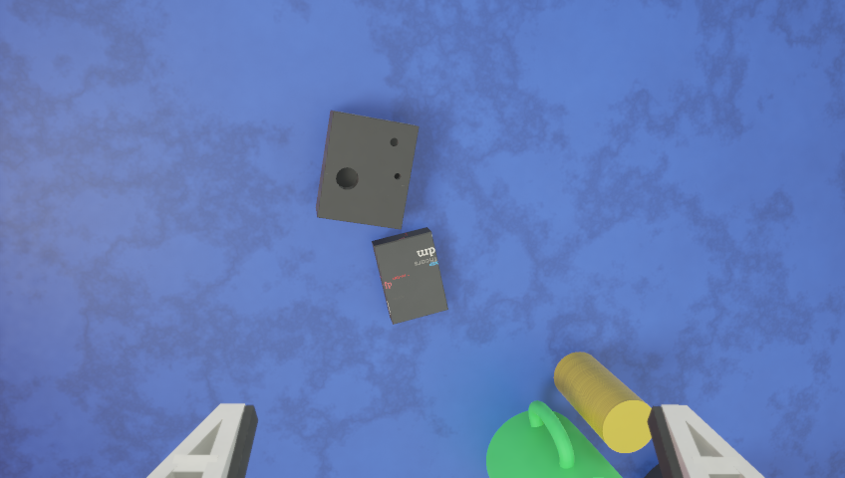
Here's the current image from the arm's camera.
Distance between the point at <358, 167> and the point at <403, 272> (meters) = 0.086
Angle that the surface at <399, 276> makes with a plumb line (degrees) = 90
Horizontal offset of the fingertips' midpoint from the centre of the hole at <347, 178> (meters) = 0.007
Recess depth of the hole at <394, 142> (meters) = 0.005
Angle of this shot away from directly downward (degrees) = 16
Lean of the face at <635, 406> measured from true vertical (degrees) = 89
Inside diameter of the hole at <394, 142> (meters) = 0.005
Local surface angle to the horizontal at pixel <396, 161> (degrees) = 0
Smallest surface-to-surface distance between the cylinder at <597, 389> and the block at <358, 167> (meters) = 0.178
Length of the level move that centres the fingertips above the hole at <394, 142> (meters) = 0.043
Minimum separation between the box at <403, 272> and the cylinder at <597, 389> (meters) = 0.109
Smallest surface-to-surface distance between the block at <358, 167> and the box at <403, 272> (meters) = 0.012
